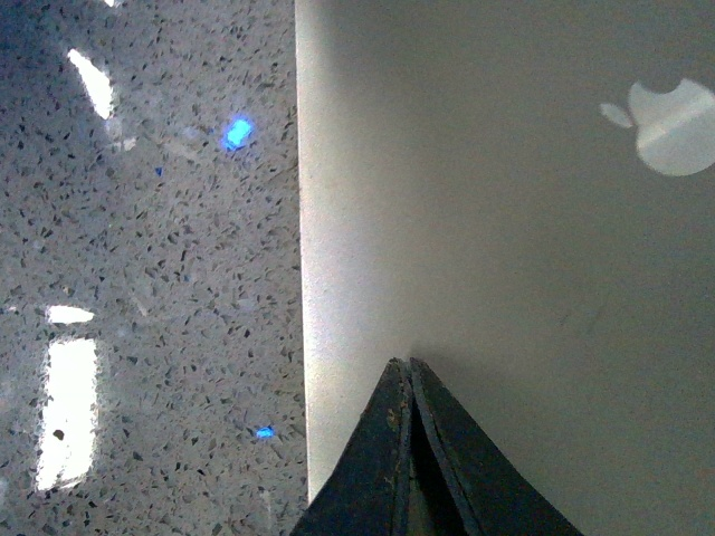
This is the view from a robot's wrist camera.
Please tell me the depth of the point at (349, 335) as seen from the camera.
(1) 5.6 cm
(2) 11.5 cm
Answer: 2
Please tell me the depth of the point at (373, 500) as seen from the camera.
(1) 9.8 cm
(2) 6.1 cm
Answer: 2
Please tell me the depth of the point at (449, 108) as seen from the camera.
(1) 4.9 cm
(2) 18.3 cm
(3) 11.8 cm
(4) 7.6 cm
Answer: 3
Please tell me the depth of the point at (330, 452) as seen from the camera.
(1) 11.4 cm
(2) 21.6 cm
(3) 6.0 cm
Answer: 1
